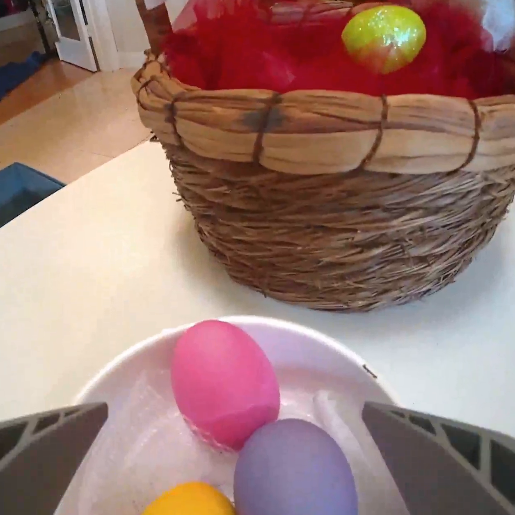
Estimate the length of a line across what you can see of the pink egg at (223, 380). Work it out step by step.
Real size: about 3.9 cm
Edges: (182, 415), (261, 349)
Size in pixels = sqrt((261 - 182)^2 + (415 - 349)^2) = 103 px
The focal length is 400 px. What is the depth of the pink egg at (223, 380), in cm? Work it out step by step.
Depth = focal length * real size / size in pixels = 400 * 3.9 / 103 = 15.1 cm
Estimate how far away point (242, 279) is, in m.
0.245
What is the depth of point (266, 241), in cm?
20.0
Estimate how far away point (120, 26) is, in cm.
279.1
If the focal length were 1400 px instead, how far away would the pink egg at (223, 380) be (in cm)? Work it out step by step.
Depth = focal length * real size / size in pixels = 1400 * 3.9 / 103 = 53.0 cm
